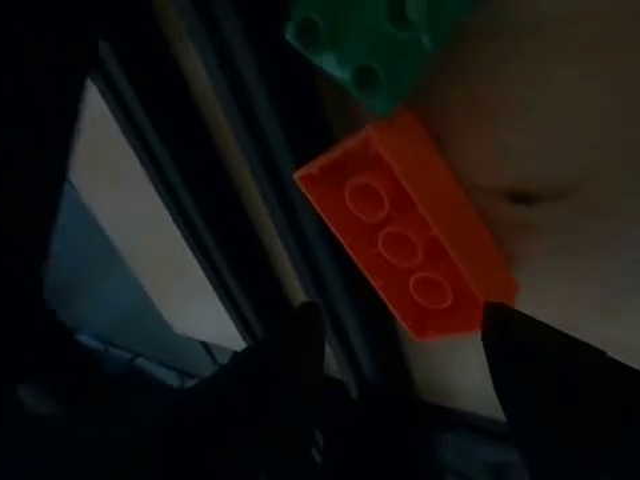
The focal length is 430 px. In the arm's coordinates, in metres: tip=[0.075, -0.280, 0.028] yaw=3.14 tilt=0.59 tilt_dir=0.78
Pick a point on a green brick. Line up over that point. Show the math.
Green brick: at (370, 39)
Spot straight below the gripper: (429, 277)
Offset right in the picture ≈ -0.019 m
Offset up in the picture ≈ 0.059 m
Picture right, in the arm's axes = (cos(yaw), sin(yaw)) = (cos(3.14), sin(3.14)) = (-1.000, 0.002)
Picture up, in the arm's axes = (-sin(yaw), cos(yaw)) = (-0.002, -1.000)
Move = offset right · picture right + offset up · picture up = -0.019 · (-1.000, 0.002) + 0.059 · (-0.002, -1.000) = (0.019, -0.059) m
Target = tip + move = (0.075, -0.280) + (0.019, -0.059) = (0.094, -0.339) m
Distance to move = √(0.019² + (-0.059)²) = 0.062 m
Lined up before the move (within 0.02 m)? 0.062 ≥ 0.02, so no
